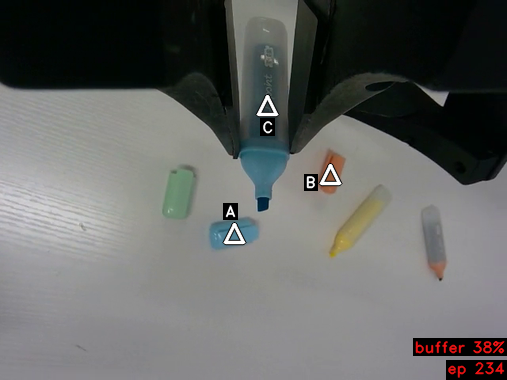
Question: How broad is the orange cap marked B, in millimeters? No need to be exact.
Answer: 19 millimetres.

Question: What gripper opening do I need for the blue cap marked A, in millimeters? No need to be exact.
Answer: 26 millimetres.

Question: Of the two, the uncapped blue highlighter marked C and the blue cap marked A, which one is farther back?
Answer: The blue cap.

